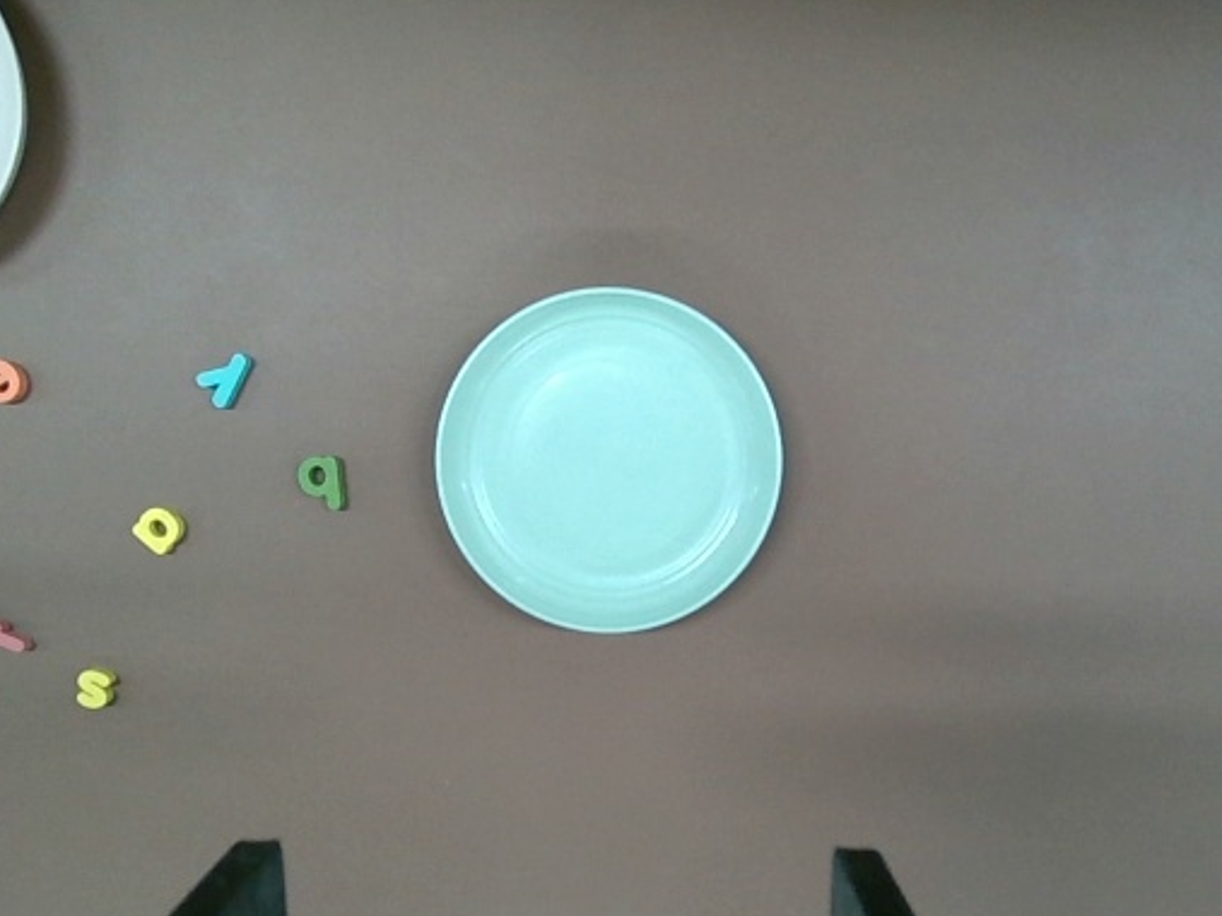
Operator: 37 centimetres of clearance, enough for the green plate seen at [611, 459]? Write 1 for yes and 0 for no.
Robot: 1
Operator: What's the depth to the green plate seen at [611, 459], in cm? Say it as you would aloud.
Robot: Fifty-six centimetres
